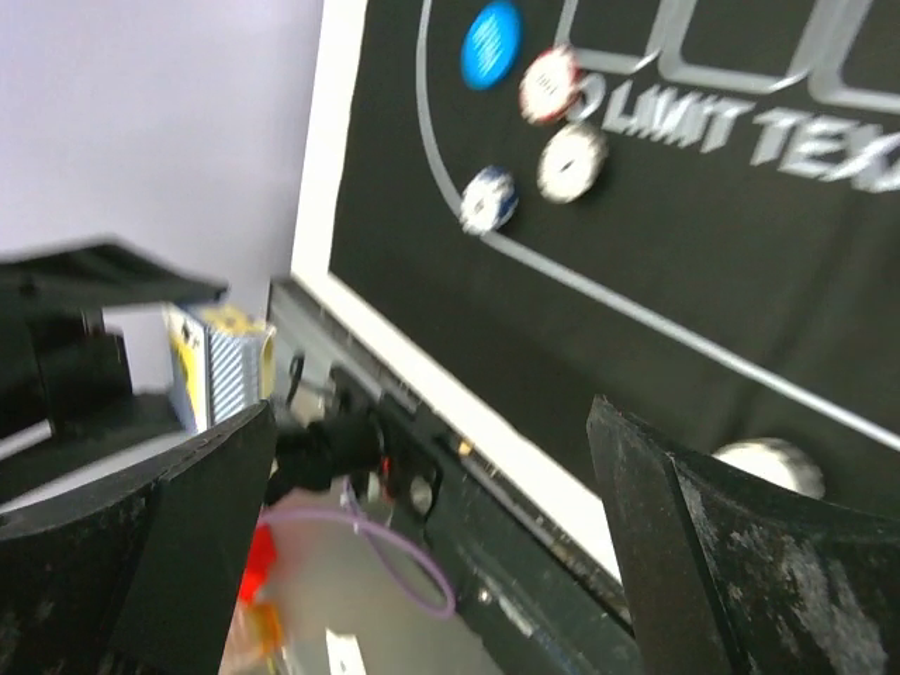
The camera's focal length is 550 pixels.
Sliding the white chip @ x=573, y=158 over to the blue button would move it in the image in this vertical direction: up.
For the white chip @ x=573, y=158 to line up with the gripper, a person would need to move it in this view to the left.
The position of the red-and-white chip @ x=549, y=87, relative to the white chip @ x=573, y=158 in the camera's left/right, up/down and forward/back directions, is 12 mm to the left, 48 mm up and 13 mm forward.
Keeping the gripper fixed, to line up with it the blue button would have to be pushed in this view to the left.
